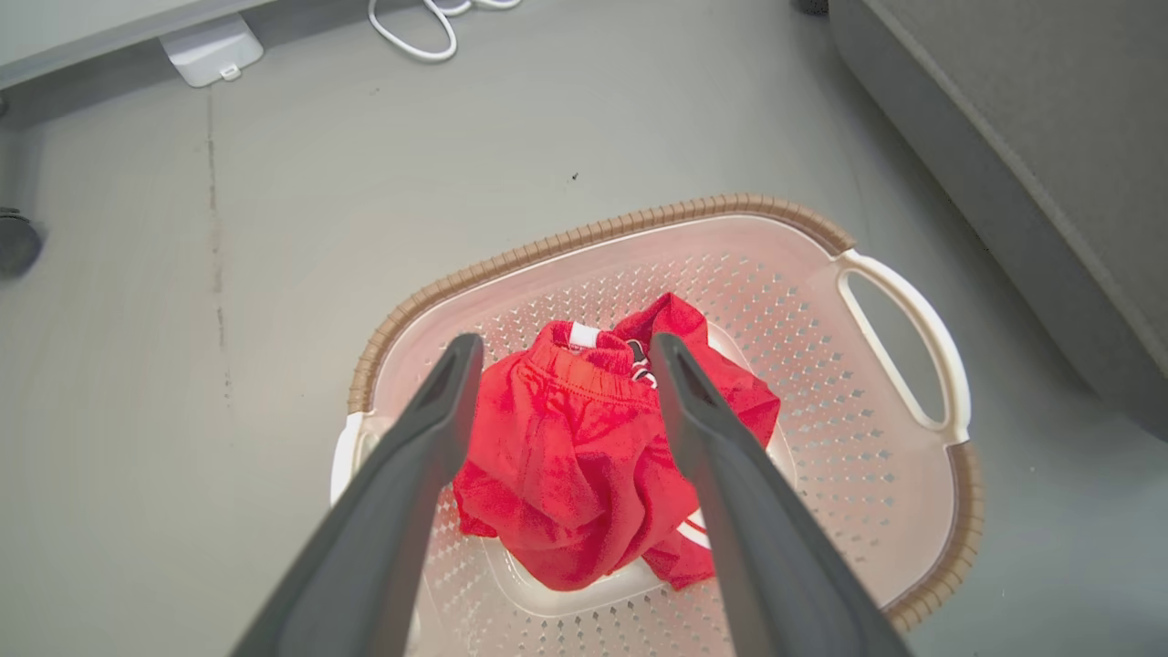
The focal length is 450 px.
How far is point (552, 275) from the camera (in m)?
0.271
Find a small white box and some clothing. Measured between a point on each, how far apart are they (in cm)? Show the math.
Small white box: pixel (213, 48), depth ~ 47.5 cm
Clothing: pixel (573, 489), depth ~ 19.8 cm
Offset in the image plane ~ 55.2 cm
Depth offset = 47.5 - 19.8 = 27.7 cm
Distance = sqrt(offset in the image plane**2 + depth offset**2) = sqrt(55.2**2 + 27.7**2) = 61.8 cm
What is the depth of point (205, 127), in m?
0.470
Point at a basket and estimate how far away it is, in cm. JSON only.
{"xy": [744, 252], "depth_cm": 29.6}
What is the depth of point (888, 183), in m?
0.461
